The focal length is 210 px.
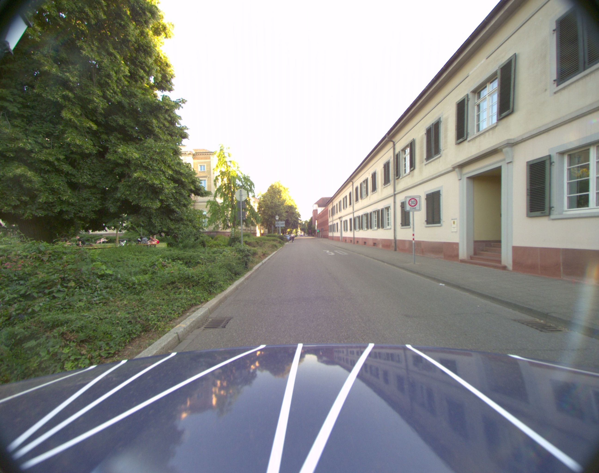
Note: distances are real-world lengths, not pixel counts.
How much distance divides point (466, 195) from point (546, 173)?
2.83 meters

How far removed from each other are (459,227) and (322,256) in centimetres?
817

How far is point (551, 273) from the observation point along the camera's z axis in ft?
18.5

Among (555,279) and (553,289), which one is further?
(555,279)

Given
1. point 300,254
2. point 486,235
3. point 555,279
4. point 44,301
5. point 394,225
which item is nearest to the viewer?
point 44,301

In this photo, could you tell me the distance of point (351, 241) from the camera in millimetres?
28237

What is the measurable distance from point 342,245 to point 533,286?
20241mm

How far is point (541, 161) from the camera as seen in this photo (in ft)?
19.0

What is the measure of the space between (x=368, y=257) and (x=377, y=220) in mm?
6578

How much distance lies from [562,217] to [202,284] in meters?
9.28

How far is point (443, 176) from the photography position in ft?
32.0

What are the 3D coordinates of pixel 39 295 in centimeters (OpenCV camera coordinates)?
(-404, 88, 325)

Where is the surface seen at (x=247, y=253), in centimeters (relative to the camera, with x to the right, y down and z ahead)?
(-225, 60, 887)

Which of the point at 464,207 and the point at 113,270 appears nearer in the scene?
the point at 113,270

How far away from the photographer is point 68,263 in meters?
4.30

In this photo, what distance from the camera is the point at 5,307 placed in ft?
8.97

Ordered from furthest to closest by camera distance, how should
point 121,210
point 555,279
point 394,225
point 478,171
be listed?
point 394,225
point 121,210
point 478,171
point 555,279

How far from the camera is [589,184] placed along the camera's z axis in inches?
196

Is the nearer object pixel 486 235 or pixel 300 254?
pixel 486 235

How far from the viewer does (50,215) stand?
673cm

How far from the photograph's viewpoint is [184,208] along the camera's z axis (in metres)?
9.44

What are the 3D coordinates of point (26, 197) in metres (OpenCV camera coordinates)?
(-8.37, -1.27, 6.42)

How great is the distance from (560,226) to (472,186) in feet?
11.5
